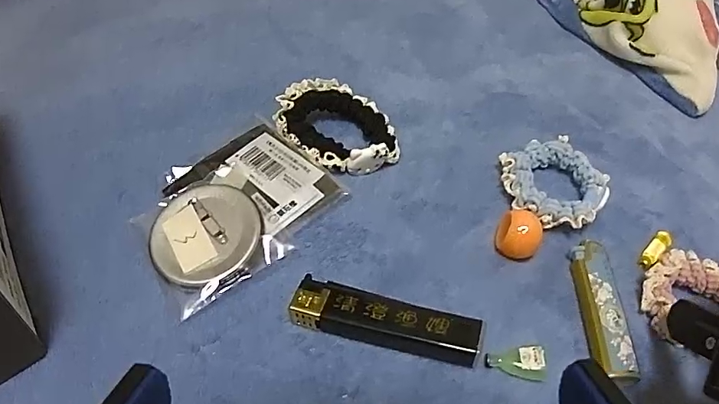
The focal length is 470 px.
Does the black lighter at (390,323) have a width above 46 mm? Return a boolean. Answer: False
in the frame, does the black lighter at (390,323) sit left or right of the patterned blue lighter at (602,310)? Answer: left
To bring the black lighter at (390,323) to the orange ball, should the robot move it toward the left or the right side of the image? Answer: right
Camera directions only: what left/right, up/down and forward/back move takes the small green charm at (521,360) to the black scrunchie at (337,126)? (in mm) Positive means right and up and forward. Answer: (-80, 114, 96)
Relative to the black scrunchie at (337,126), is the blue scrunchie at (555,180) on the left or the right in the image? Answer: right
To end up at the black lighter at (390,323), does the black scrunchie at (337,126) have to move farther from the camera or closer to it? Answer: closer
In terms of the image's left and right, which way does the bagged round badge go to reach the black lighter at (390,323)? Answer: right
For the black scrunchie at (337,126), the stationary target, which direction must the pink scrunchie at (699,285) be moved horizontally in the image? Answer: left
